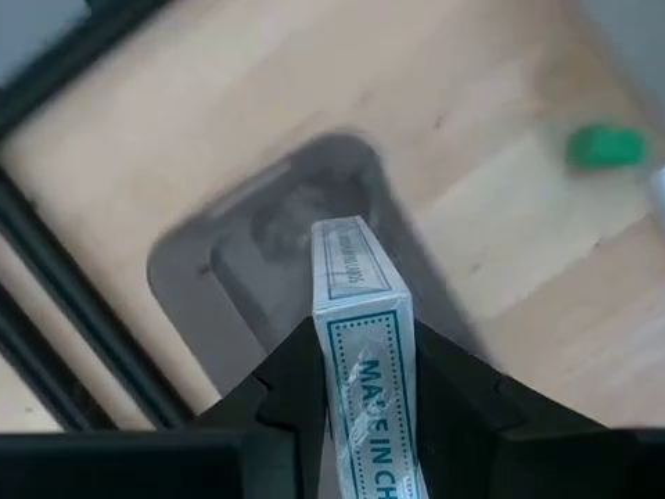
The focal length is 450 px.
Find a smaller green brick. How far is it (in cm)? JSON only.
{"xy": [607, 146], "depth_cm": 27.7}
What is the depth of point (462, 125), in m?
0.293
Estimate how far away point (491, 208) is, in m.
0.301
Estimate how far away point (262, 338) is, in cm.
31.8
